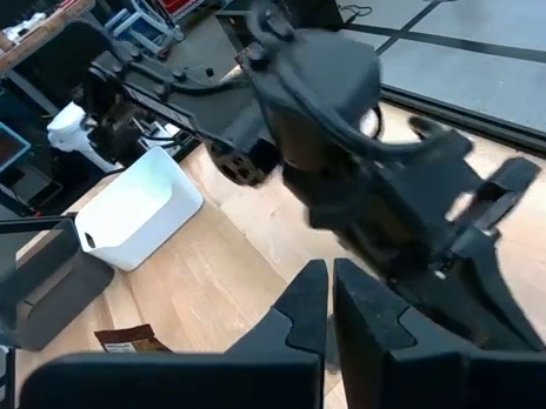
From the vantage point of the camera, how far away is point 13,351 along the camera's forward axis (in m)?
0.661

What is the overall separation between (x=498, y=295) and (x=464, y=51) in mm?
2056

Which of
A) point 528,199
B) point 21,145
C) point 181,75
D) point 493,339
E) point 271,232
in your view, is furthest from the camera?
point 21,145

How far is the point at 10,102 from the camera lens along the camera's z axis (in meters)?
2.285

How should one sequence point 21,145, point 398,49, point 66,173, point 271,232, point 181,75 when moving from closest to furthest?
1. point 181,75
2. point 271,232
3. point 398,49
4. point 21,145
5. point 66,173

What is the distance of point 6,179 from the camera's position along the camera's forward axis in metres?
2.456

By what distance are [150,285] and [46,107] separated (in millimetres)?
2466

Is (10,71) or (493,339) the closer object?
(493,339)

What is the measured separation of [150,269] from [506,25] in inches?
82.66

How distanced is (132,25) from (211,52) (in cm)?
91.9

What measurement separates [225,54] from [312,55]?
342.9 cm

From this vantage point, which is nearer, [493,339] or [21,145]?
[493,339]

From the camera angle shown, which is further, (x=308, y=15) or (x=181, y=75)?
(x=308, y=15)

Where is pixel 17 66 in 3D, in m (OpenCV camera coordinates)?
(-1.597, -0.864, 2.451)

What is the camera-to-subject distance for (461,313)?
0.203 meters

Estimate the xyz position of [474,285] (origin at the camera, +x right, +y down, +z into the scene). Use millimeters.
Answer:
(114, 46, 209)

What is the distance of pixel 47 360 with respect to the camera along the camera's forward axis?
0.603 meters

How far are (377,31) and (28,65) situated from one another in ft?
7.341

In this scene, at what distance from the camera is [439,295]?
20.4cm

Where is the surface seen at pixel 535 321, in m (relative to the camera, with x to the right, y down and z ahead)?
(0.226, 0.101, 0.314)

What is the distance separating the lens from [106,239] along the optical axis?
2.242 feet

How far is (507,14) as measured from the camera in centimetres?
190.0

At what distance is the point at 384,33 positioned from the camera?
2.370 metres
